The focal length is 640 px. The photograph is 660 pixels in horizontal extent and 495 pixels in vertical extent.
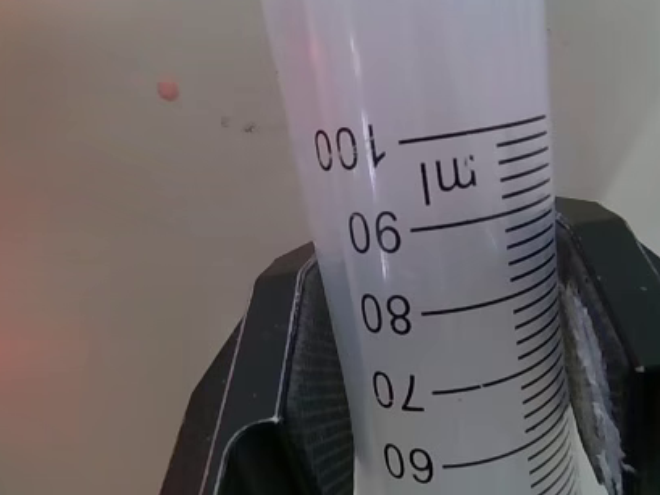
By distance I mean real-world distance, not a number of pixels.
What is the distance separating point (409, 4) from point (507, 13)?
0.039 feet

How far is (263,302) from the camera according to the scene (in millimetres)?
78

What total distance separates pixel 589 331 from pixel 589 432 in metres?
0.013

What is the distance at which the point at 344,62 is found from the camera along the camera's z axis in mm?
72

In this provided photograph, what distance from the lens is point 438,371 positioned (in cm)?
7.8

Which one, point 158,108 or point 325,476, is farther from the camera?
point 158,108

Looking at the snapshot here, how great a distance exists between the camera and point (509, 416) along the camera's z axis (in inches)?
3.14

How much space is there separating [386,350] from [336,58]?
0.117 ft

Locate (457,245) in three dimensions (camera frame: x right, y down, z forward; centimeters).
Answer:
(1.5, 0.0, 7.3)

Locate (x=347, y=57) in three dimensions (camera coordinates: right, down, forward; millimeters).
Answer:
(2, -22, 72)

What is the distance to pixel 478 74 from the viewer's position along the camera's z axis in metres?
0.070

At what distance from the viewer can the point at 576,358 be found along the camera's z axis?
77 mm

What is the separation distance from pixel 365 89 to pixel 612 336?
38 millimetres

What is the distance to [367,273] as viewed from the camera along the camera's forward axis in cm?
7.7

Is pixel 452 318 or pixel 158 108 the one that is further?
pixel 158 108

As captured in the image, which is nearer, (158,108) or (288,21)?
(288,21)

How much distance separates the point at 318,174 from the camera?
7.8 centimetres

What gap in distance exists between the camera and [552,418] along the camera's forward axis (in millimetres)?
82

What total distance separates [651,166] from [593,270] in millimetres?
39

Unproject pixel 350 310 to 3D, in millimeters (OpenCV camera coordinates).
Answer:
(3, 8, 80)

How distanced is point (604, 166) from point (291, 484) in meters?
0.067
